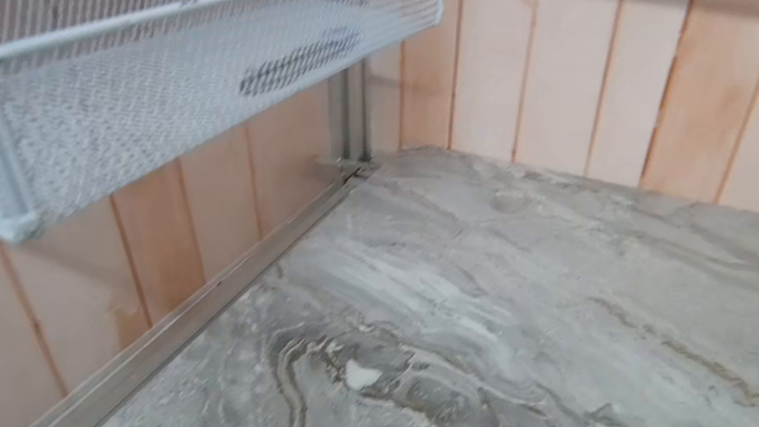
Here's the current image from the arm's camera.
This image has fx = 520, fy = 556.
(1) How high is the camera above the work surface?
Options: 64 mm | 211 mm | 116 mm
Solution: 211 mm
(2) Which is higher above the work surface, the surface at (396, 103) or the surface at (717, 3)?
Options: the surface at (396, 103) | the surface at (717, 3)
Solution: the surface at (717, 3)
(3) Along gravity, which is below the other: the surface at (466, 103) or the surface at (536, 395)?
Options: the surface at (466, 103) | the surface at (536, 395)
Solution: the surface at (536, 395)
